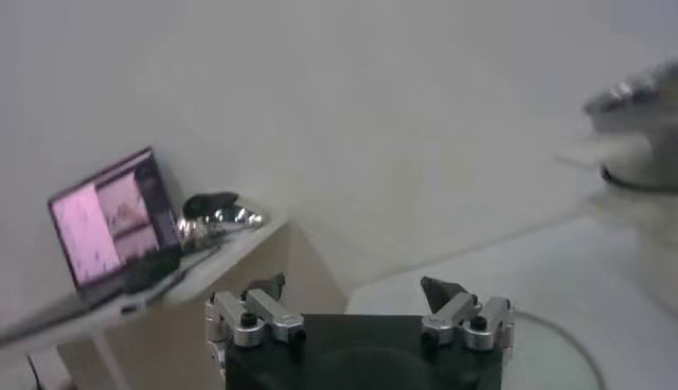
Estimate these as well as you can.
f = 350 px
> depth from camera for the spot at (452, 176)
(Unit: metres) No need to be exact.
0.67 metres
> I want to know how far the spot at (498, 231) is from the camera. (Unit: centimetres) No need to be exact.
66 centimetres
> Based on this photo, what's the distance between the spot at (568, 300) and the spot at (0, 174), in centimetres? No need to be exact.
139 centimetres
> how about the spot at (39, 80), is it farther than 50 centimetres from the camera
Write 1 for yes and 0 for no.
1
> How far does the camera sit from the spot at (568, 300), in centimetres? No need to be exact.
42 centimetres
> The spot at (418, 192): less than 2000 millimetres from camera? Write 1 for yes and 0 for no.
1
